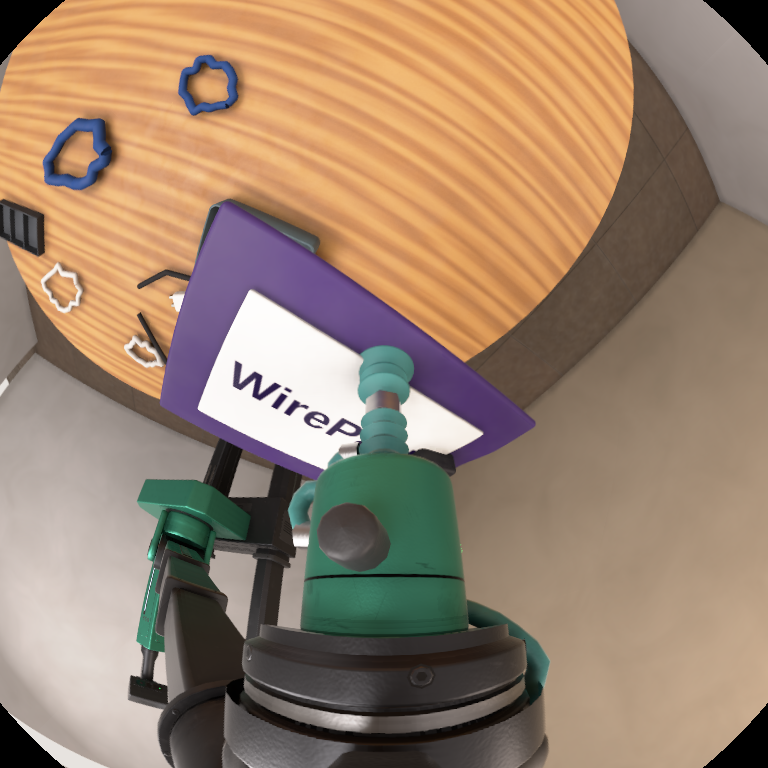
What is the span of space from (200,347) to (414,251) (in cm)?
32.9

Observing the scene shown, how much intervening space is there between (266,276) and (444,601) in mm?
107

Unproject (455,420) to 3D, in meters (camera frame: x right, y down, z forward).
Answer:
(0.035, 0.018, 0.143)

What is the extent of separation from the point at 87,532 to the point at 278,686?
7.304ft

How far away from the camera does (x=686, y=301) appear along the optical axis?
86.0 cm

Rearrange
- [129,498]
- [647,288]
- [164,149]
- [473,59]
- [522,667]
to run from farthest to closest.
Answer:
[129,498]
[647,288]
[164,149]
[473,59]
[522,667]

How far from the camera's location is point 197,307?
0.332 feet

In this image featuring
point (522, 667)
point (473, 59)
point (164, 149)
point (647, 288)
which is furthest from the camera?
point (647, 288)

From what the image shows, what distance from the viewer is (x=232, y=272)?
0.093m

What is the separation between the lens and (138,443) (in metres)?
1.608

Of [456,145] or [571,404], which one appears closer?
[456,145]

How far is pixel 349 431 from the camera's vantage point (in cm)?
14.9

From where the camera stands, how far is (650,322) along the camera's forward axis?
3.424ft

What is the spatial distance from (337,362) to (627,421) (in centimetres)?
145.8

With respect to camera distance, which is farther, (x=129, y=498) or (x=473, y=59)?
(x=129, y=498)

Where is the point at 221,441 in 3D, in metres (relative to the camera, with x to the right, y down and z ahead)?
(-0.726, 0.257, 1.194)

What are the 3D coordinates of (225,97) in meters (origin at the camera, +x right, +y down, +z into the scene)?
(-0.195, -0.352, 0.211)

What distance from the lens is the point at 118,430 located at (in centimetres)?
155.2

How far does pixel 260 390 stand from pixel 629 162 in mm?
1496

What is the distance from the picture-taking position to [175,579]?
0.233 m

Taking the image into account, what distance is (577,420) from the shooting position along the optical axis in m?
1.302

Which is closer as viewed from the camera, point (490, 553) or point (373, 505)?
point (373, 505)
